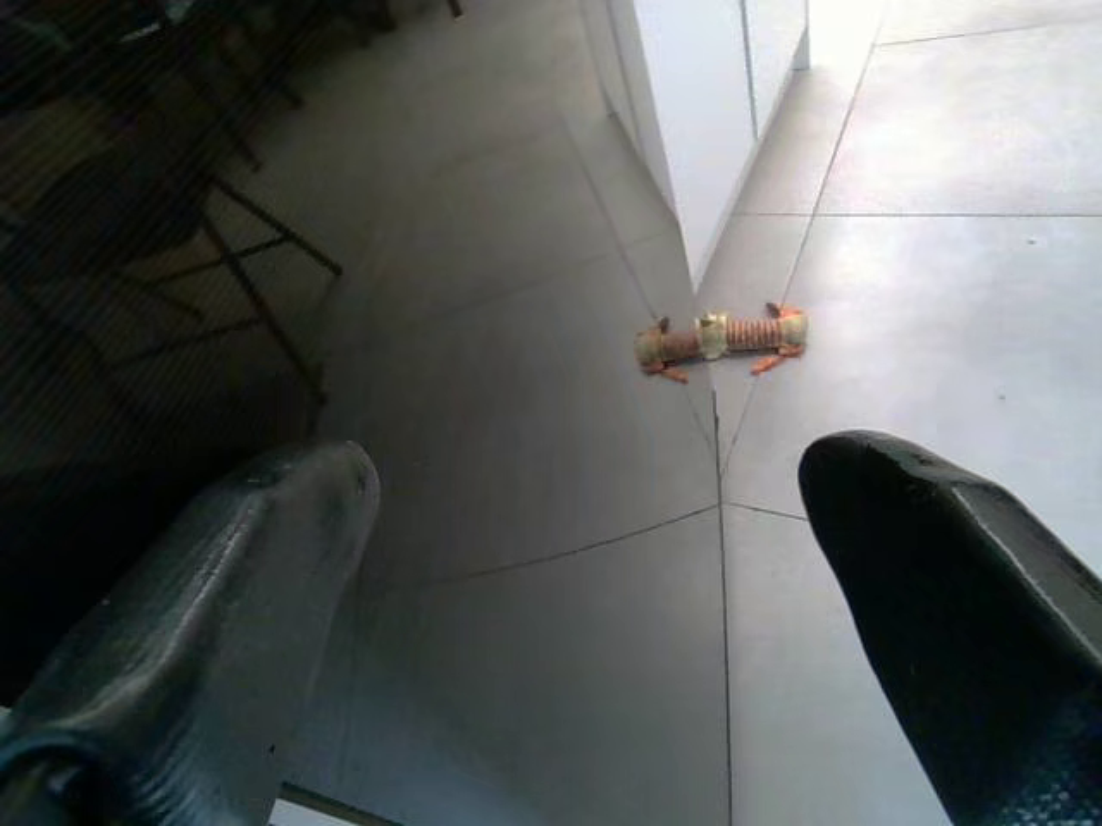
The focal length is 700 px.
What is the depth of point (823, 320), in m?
1.050
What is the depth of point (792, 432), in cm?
94.3
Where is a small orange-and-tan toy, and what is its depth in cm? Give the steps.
Position in the image: (717, 336)
Edges: (638, 357), (806, 332)
Apparent size = √((806 - 638)² + (357 - 332)²) = 170 px
Actual size ≈ 25.6 cm
Distance = focal length · actual size / apparent size = 700 · 25.6 / 170 = 105.4 cm
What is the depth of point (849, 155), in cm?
128.5
